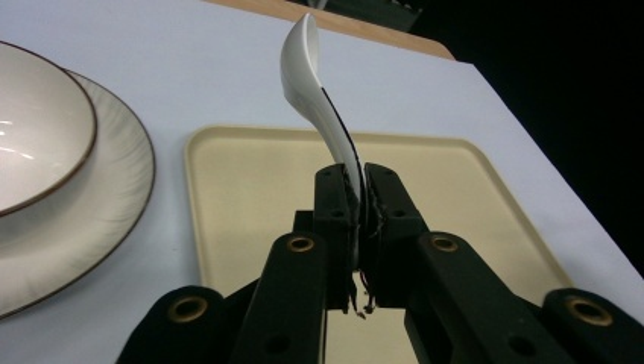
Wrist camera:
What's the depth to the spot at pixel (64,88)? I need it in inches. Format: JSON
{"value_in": 7.1}
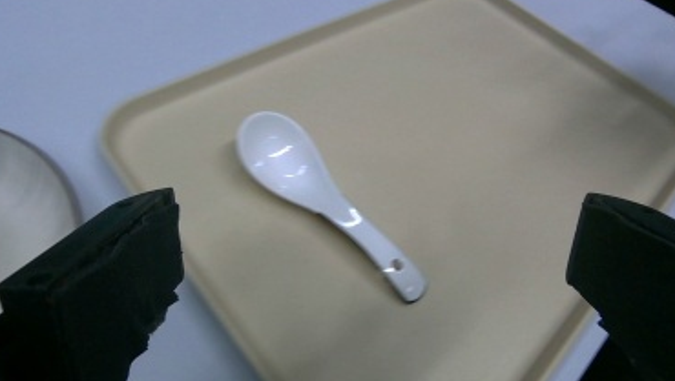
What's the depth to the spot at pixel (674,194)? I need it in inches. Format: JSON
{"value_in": 10.9}
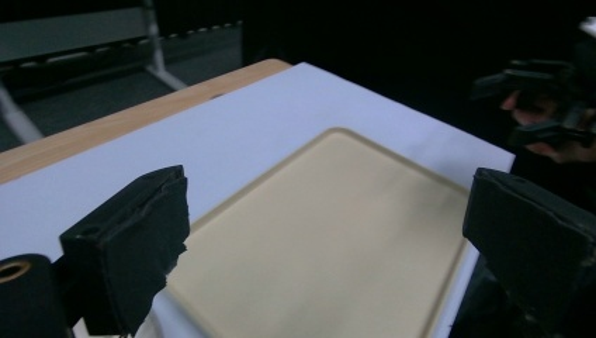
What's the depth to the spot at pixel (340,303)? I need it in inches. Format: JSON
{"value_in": 12.2}
